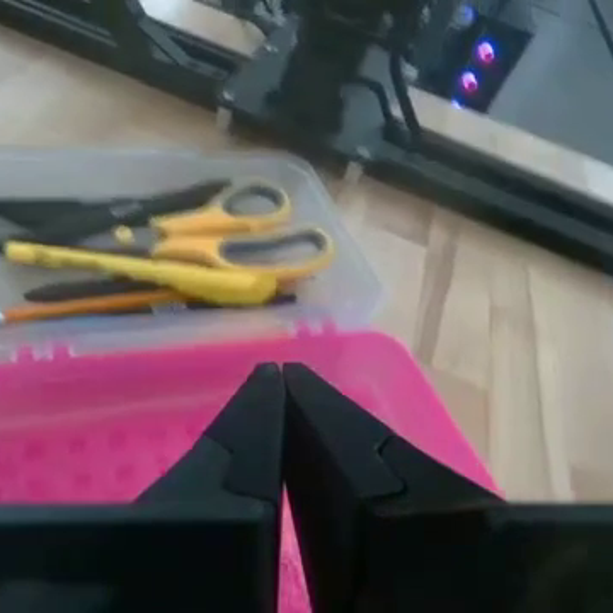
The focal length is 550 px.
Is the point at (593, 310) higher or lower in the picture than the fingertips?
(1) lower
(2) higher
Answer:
(2) higher
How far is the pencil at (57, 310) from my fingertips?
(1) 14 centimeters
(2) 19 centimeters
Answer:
(2) 19 centimeters
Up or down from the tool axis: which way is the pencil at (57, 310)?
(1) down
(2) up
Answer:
(1) down
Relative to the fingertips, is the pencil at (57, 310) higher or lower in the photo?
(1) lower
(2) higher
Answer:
(2) higher
